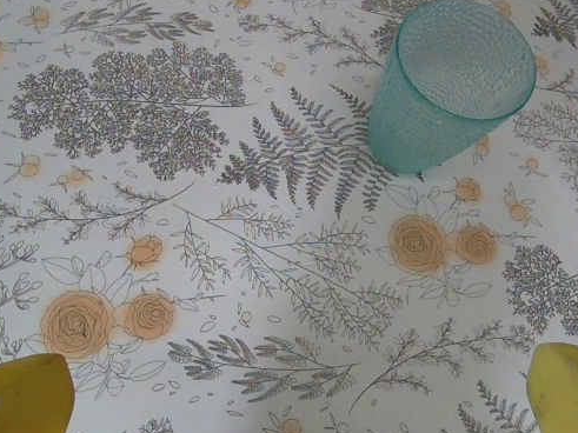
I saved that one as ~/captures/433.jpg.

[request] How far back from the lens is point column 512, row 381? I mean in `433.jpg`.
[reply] 28.5 centimeters.
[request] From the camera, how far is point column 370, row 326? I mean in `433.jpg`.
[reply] 28.6 centimeters.
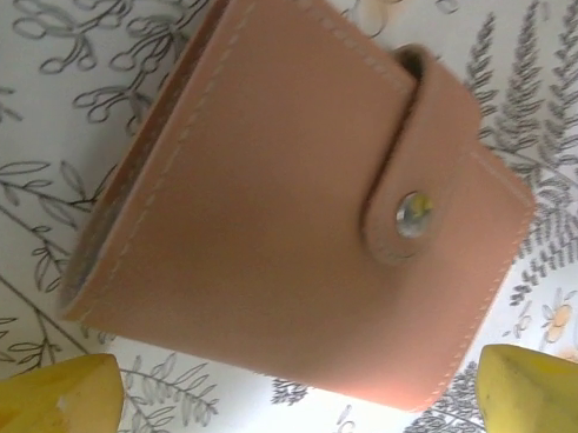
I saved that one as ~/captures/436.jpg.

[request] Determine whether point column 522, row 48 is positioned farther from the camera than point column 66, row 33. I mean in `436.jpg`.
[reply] Yep.
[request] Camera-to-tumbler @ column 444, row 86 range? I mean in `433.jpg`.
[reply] 28.6 centimeters.
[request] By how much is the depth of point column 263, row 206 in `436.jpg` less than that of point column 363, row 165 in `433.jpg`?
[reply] 23.4 centimeters.
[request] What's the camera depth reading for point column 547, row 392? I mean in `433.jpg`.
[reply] 8.8 centimeters.
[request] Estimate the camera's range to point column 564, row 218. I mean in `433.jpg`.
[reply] 32.5 centimeters.
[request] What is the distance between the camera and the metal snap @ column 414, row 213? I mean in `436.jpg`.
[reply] 9.7 centimeters.
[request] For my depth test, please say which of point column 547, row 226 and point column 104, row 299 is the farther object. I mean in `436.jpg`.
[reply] Point column 547, row 226.
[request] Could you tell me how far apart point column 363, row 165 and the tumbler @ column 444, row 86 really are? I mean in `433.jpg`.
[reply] 7.3 centimeters.
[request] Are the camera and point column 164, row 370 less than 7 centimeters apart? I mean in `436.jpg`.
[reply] Nope.
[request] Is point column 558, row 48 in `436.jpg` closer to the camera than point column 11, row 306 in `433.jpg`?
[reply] Yep.
